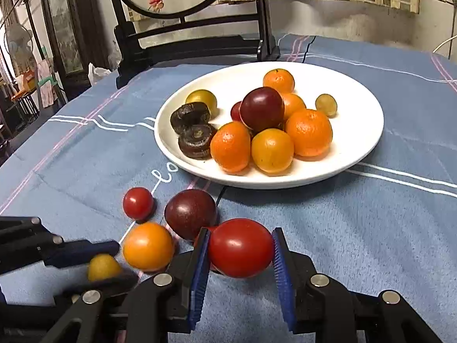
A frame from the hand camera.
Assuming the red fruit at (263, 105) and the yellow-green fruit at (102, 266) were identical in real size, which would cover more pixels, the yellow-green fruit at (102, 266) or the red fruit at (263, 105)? The yellow-green fruit
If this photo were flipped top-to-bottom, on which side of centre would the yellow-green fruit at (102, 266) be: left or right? Left
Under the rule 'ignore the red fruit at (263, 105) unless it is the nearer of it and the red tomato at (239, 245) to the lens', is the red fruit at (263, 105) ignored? Yes
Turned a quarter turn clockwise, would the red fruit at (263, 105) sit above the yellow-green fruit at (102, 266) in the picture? No
